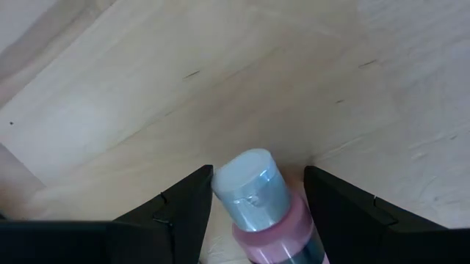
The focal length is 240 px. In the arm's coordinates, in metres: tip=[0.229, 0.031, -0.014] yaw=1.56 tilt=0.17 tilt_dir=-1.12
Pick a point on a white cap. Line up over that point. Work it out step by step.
White cap: pixel (250, 190)
Spot straight below the gripper: (259, 175)
Gap right in the picture ≈ -0.002 m
Gap up in the picture ≈ 0.010 m, after correcting for the viewing angle (in raw pixels, the point is below the landing spot)
Picture right, in the arm's axes = (cos(yaw), sin(yaw)) = (cos(1.56), sin(1.56)) = (0.011, 1.000)
Picture up, in the arm's axes = (-sin(yaw), cos(yaw)) = (-1.000, 0.011)
Move = gap right × picture right + gap up × picture up = -0.002 × (0.011, 1.000) + 0.010 × (-1.000, 0.011) = (-0.010, -0.002) m
Target = tip + move = (0.229, 0.031) + (-0.010, -0.002) = (0.219, 0.029) m
Distance to move = √((-0.010)² + (-0.002)²) = 0.010 m
Already lined up (within 0.02 m)? 0.010 < 0.02, so yes
